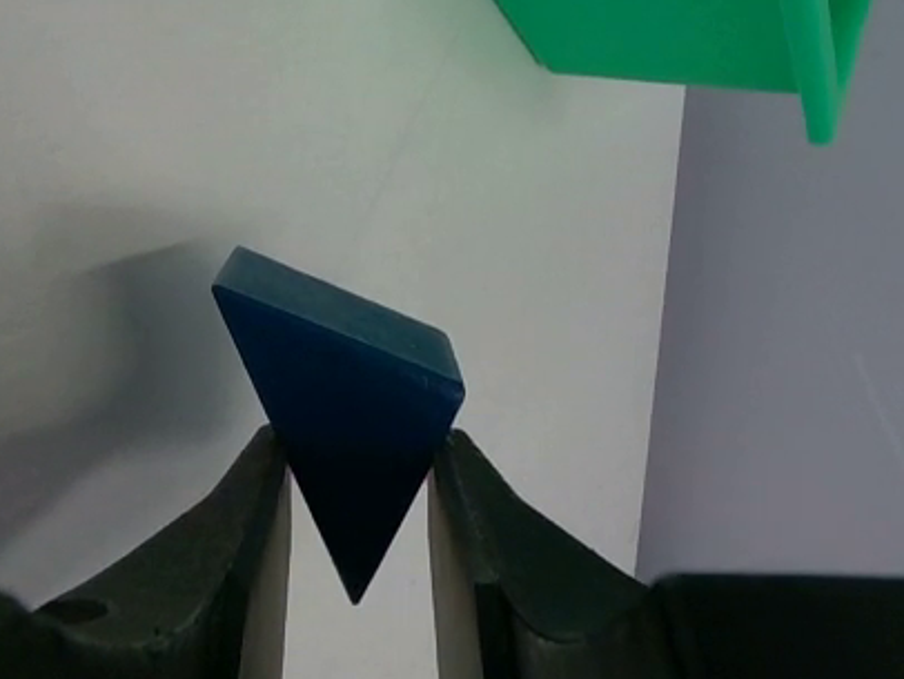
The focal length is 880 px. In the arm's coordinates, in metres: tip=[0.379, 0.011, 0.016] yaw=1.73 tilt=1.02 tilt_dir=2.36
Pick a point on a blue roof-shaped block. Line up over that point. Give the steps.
Blue roof-shaped block: pixel (339, 379)
Where the gripper would land: (230, 378)
Gap right in the picture: about -0.016 m (measured parallel to the ground, though from here the point appears right of the landing spot)
Gap up in the picture: about 0.017 m
Picture right, in the arm's axes = (cos(yaw), sin(yaw)) = (cos(1.73), sin(1.73)) = (-0.159, 0.987)
Picture up, in the arm's axes = (-sin(yaw), cos(yaw)) = (-0.987, -0.159)
Move = gap right * picture right + gap up * picture up = -0.016 * (-0.159, 0.987) + 0.017 * (-0.987, -0.159) = (-0.014, -0.018) m
New position = tip + move = (0.379, 0.011) + (-0.014, -0.018) = (0.365, -0.007) m
Length of the move = sqrt((-0.014)^2 + (-0.018)^2) = 0.023 m
Already lined up (within 0.02 m)? 0.023 >= 0.02, so no
